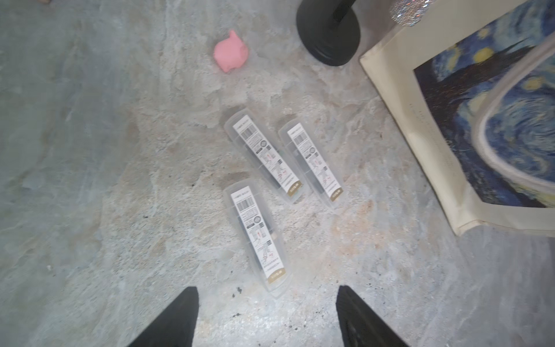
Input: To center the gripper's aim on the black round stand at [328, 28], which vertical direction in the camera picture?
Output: up
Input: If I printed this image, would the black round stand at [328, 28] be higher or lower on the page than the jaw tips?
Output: higher
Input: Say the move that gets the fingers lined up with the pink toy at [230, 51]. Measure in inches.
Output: left by 1.9, up by 4.5
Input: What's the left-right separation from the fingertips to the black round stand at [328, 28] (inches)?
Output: right by 3.6
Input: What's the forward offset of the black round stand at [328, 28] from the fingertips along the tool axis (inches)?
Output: 11.9
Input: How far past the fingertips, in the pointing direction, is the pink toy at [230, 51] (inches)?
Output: 8.6
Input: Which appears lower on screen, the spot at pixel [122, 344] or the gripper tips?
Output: the spot at pixel [122, 344]
